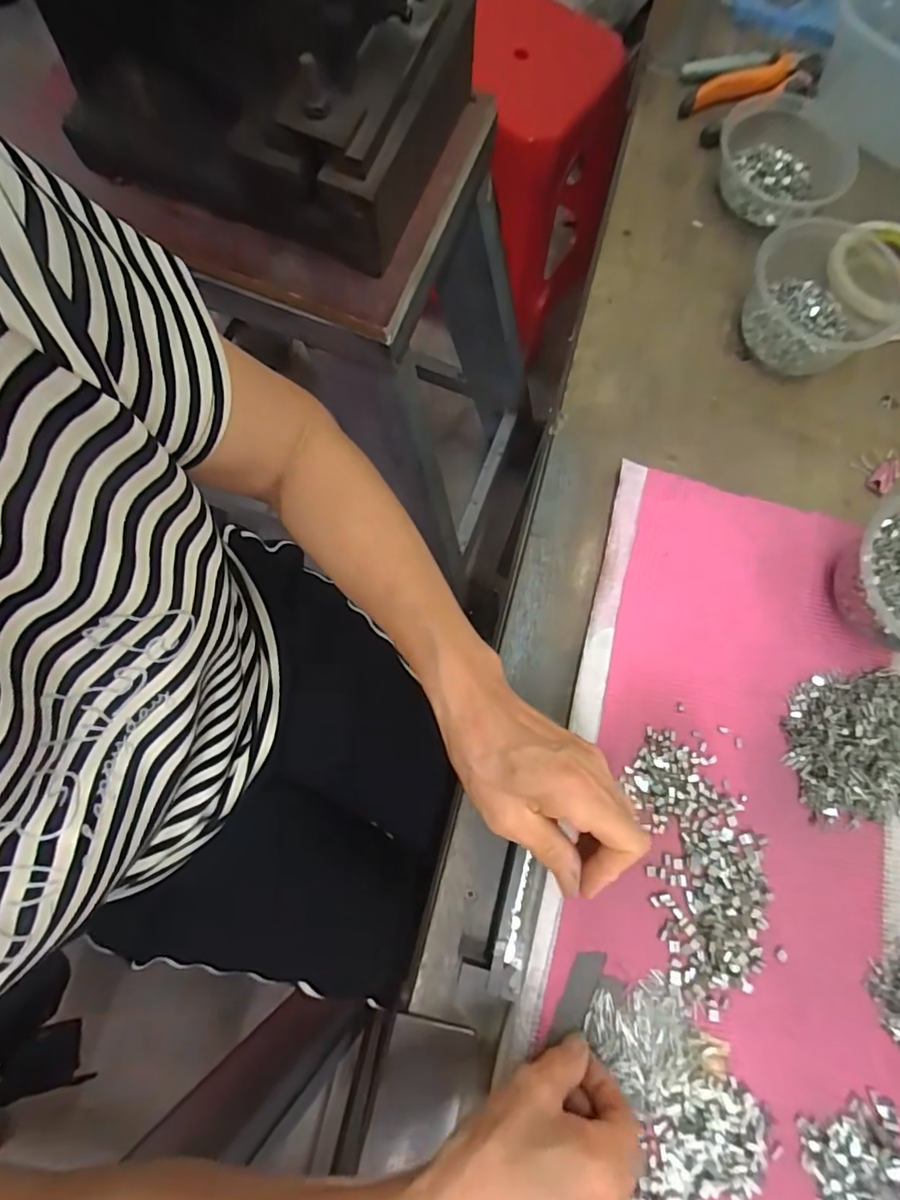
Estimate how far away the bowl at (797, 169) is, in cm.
47.4
